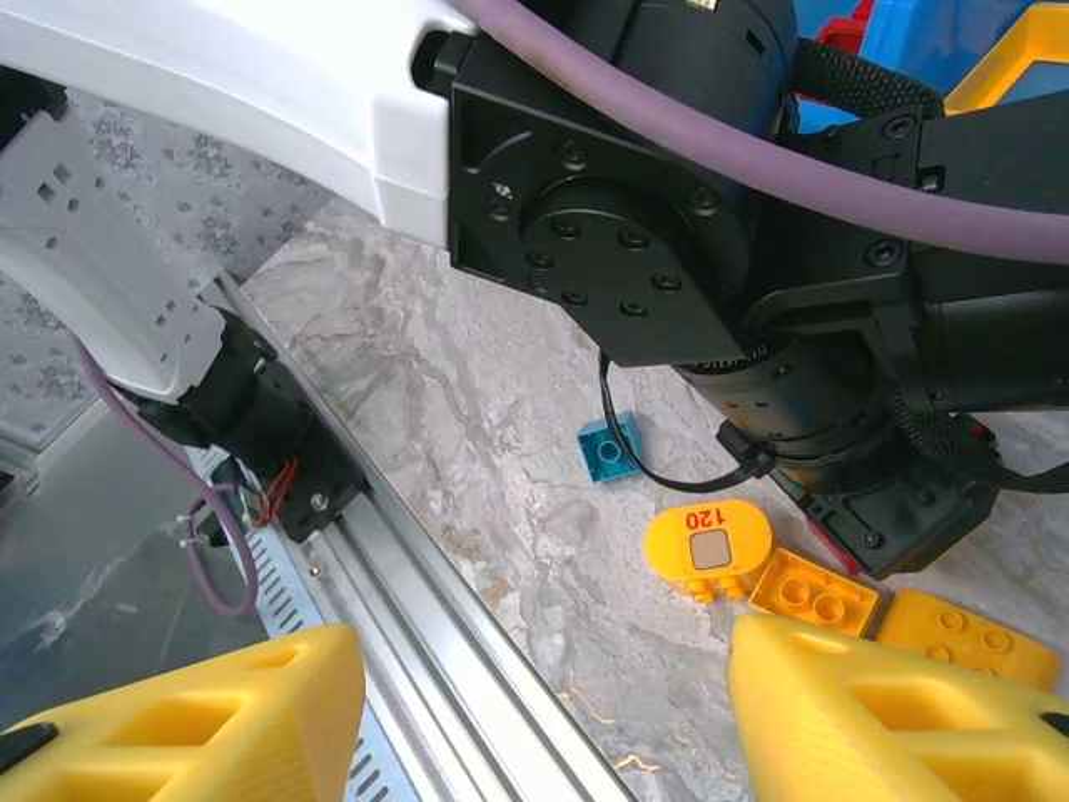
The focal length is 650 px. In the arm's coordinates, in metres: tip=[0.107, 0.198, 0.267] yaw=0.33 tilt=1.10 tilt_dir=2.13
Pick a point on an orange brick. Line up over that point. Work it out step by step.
Orange brick: at (810, 588)
Spot straight below the gripper: (784, 782)
Offset right in the picture ≈ 0.031 m
Offset up in the picture ≈ 0.076 m
Picture right, in the arm's axes = (cos(yaw), sin(yaw)) = (cos(0.33), sin(0.33)) = (0.946, 0.324)
Picture up, in the arm's axes = (-sin(yaw), cos(yaw)) = (-0.324, 0.946)
Move = offset right × picture right + offset up × picture up = 0.031 × (0.946, 0.324) + 0.076 × (-0.324, 0.946) = (0.005, 0.082) m
Goal = tip + move = (0.107, 0.198) + (0.005, 0.082) = (0.112, 0.280) m
Distance to move = √(0.005² + 0.082²) = 0.082 m
Lined up already (within 0.02 m)? 0.082 ≥ 0.02, so no
